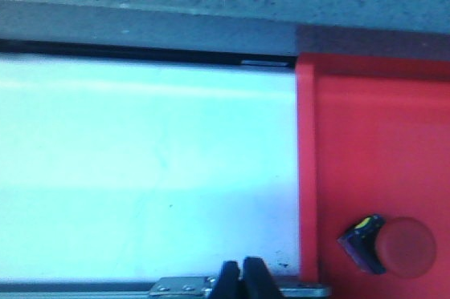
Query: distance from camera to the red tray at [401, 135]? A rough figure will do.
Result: 34 centimetres.
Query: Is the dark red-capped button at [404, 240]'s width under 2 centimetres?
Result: No.
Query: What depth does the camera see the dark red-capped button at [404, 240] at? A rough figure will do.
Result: 24 centimetres.
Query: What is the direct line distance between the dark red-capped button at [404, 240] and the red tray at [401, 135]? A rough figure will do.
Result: 12 centimetres.
